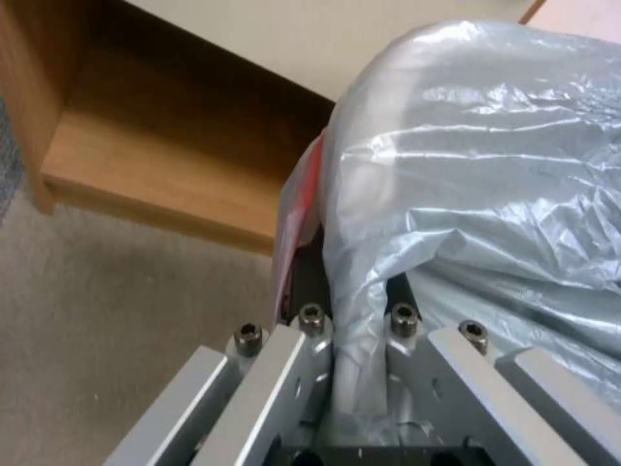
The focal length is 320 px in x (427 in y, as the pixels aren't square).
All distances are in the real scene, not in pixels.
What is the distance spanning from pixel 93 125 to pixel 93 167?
0.163 feet

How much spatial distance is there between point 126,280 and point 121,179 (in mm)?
103

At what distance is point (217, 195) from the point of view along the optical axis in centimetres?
45.5

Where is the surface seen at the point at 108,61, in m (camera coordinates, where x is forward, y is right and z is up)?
(0.451, -0.289, 0.186)

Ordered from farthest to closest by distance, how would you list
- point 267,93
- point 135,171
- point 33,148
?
1. point 267,93
2. point 135,171
3. point 33,148

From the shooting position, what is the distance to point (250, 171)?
495 millimetres

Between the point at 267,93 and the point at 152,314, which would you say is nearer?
the point at 152,314

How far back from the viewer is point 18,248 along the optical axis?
0.386 meters

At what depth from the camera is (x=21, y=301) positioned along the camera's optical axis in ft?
1.216

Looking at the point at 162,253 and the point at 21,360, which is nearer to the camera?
the point at 21,360

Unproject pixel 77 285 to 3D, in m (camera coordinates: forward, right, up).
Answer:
(0.402, -0.297, -0.049)

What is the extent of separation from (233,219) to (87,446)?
0.258 meters

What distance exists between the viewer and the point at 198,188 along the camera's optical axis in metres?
0.446

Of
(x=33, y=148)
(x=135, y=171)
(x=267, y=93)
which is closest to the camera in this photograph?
(x=33, y=148)

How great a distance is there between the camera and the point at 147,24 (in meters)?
0.509

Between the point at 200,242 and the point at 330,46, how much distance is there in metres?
0.335

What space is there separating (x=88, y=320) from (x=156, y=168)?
0.546ft

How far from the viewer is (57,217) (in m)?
0.417

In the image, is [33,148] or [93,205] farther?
[93,205]

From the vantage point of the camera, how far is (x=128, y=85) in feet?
1.487

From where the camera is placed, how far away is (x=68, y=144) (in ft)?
1.272

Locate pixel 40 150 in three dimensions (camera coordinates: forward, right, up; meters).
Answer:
(0.360, -0.309, 0.072)

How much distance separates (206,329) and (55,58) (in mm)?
304
